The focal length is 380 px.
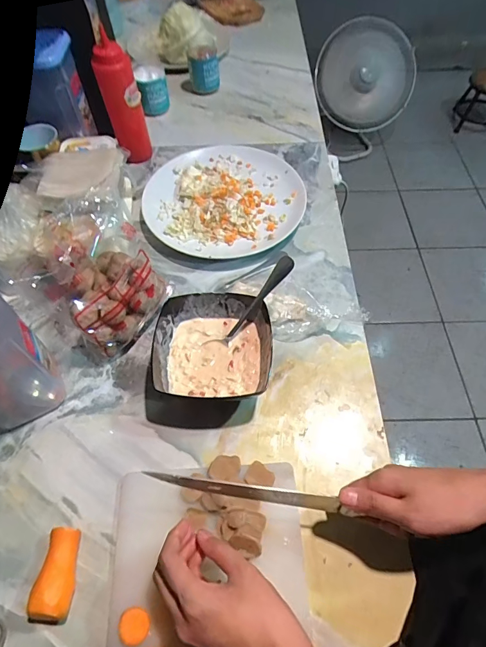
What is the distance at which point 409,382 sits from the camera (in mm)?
1434

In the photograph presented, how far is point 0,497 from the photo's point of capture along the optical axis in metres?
0.427

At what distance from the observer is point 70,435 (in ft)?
1.514

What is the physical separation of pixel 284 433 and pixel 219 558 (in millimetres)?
162

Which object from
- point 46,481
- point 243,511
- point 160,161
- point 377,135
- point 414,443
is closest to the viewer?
point 243,511

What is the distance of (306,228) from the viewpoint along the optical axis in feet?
2.080

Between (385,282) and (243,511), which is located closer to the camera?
(243,511)

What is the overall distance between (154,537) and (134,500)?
4.5cm

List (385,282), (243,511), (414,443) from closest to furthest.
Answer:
(243,511) → (414,443) → (385,282)

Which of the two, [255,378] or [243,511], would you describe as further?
[255,378]

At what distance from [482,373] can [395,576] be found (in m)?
1.320

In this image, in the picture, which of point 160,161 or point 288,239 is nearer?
point 288,239

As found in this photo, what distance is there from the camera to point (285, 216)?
24.52 inches

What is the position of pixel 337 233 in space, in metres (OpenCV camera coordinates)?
(0.153, -0.147, 0.621)

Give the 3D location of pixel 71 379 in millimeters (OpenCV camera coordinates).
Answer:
(-225, 73, 500)

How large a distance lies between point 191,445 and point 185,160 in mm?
501

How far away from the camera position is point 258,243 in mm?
594

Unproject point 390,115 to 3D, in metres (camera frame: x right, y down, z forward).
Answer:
(0.832, -1.177, 2.155)

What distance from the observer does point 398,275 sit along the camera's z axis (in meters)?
1.729

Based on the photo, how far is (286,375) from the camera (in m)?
0.495

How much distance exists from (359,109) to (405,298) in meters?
1.086

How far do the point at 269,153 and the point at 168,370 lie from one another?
46.6cm

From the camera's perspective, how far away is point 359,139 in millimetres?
2146
